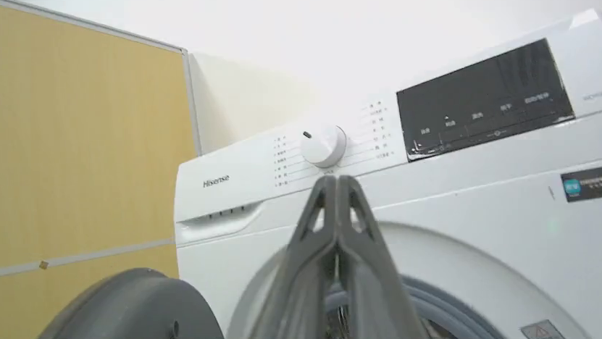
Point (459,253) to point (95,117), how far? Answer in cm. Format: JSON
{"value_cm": 107.4}
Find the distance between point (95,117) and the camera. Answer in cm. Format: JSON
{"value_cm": 107.3}
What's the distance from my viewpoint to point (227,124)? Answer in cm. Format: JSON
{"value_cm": 127.4}
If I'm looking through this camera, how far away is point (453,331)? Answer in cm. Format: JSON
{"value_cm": 35.0}
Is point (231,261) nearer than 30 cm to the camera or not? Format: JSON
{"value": false}
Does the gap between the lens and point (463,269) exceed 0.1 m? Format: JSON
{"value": true}
